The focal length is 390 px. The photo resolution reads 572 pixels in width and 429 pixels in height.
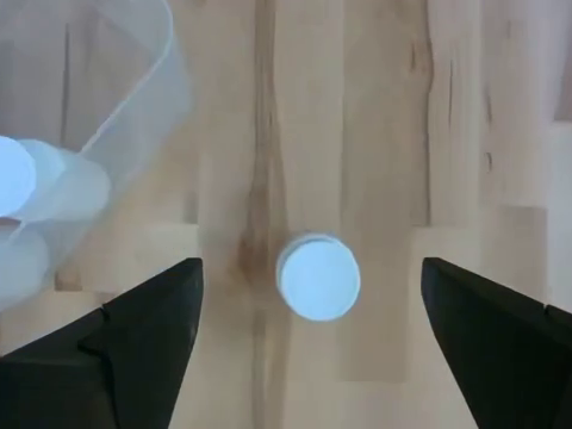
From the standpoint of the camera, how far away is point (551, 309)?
75 mm

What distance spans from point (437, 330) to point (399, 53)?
20.1 cm

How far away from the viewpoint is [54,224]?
21.2 centimetres

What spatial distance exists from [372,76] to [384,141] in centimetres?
4.2

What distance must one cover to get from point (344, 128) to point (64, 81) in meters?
0.179

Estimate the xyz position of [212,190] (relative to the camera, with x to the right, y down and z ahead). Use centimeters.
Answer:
(-4.6, -1.5, 24.2)

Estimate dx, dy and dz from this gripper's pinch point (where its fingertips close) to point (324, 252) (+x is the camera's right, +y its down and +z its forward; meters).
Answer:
(0.007, -0.002, 0.062)

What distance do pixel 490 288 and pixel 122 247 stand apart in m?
0.213

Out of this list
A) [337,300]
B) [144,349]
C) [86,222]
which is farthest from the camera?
[86,222]

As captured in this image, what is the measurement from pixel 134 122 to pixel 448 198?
0.203 m

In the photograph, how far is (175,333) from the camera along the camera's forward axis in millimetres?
84

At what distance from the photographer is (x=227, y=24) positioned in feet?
0.803

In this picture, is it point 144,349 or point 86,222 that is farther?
point 86,222

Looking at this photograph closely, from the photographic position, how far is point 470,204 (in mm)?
243

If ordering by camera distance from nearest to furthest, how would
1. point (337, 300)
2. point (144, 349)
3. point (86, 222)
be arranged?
1. point (144, 349)
2. point (337, 300)
3. point (86, 222)

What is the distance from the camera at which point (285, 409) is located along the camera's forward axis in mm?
238

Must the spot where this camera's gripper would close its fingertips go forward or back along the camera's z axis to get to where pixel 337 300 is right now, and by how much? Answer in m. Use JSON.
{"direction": "forward", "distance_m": 0.061}

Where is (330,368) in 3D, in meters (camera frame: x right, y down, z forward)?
(0.028, 0.096, 0.239)

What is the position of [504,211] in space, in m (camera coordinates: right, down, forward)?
(0.138, -0.002, 0.243)

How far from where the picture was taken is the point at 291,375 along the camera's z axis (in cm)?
23.8

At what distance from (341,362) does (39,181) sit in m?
0.191

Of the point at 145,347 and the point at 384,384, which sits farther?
the point at 384,384

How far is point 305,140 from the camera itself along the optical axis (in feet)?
0.797

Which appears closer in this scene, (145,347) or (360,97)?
(145,347)

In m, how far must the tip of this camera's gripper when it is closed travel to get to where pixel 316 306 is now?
0.064

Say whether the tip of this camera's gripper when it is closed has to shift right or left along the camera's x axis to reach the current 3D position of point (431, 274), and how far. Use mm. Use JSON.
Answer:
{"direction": "right", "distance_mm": 28}

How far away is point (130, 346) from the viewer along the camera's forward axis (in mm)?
64
